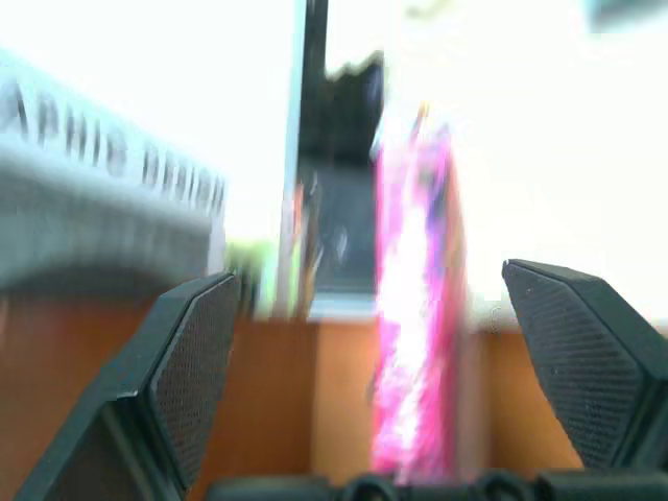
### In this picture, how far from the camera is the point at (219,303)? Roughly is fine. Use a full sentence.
From the viewpoint of this photo, the point at (219,303) is 4 inches away.

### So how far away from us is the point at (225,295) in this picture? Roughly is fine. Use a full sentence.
The point at (225,295) appears at a camera distance of 4 inches.

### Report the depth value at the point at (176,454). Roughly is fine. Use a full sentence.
The distance between the camera and the point at (176,454) comes out to 3 inches.

